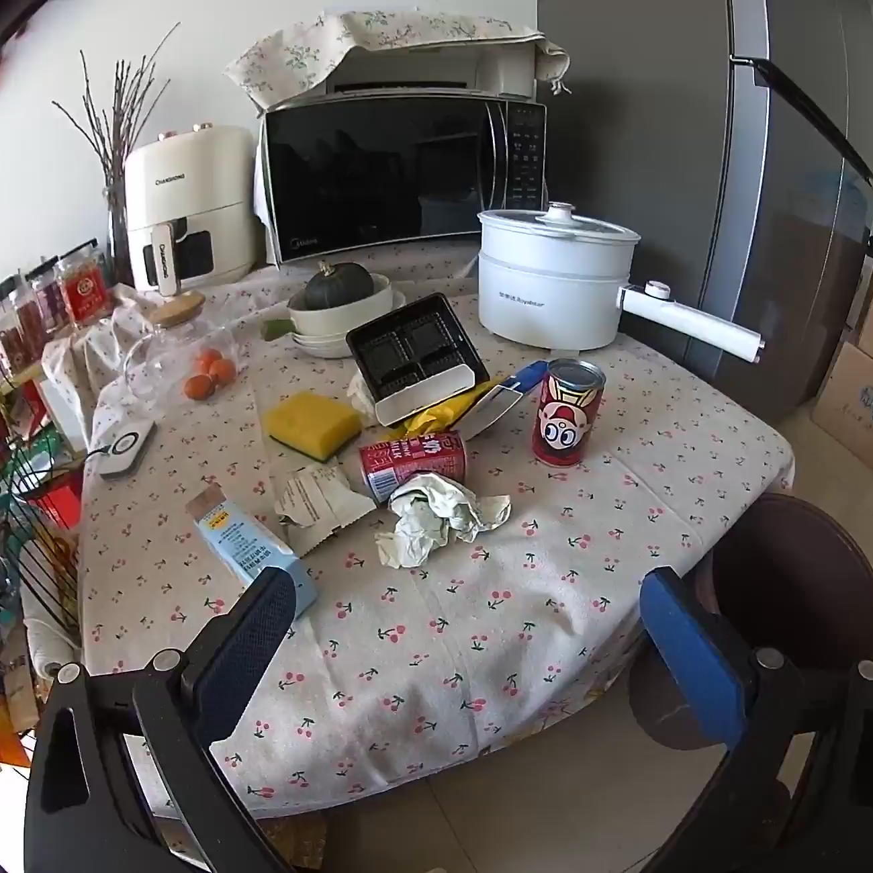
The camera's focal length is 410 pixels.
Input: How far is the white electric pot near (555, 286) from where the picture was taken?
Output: 483 mm.
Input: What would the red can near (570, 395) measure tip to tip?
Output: Approximately 96 mm.
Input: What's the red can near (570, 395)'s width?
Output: I'd say 48 mm.
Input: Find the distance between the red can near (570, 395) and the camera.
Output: 322 mm.
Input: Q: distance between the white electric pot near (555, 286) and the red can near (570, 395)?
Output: 232 mm or so.
